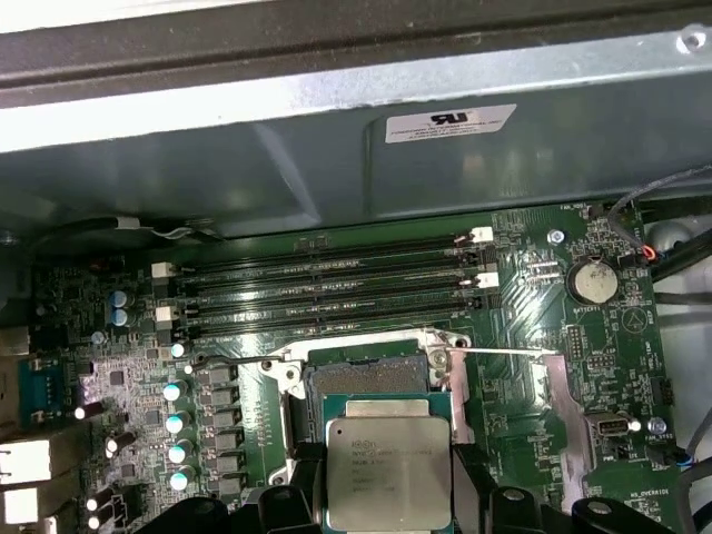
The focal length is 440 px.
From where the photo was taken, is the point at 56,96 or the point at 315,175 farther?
the point at 315,175

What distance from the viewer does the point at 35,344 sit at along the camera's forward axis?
195mm

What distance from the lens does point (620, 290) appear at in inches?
8.35

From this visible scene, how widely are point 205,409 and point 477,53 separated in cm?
19.9

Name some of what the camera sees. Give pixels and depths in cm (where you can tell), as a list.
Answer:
- green motherboard (535, 316): 21.2 cm
- cpu cover (566, 413)
- grey case wall (278, 157): 11.9 cm

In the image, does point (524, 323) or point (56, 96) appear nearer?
point (56, 96)

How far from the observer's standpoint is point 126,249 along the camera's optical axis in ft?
0.71

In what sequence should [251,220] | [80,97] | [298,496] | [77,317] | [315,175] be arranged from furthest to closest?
[77,317] → [251,220] → [315,175] → [298,496] → [80,97]

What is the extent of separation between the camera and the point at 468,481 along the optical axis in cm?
12.0

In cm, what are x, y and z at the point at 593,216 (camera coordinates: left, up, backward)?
(-11.7, 2.8, -21.5)

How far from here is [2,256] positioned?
0.555 feet

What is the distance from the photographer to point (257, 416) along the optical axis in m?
0.21

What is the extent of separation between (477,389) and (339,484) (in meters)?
0.10

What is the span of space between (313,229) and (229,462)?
11.7cm

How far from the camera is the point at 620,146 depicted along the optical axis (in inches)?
5.51

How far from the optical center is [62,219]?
0.522 feet

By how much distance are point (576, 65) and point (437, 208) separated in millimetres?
140

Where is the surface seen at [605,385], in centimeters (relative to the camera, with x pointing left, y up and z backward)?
(-12.0, -5.4, -20.9)
